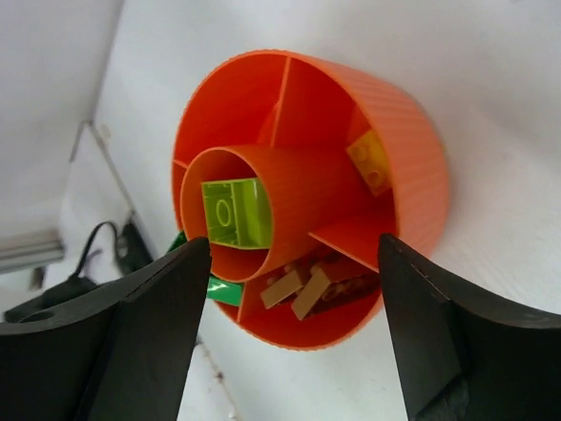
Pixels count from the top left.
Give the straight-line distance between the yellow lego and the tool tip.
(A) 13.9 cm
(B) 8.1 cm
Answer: (B) 8.1 cm
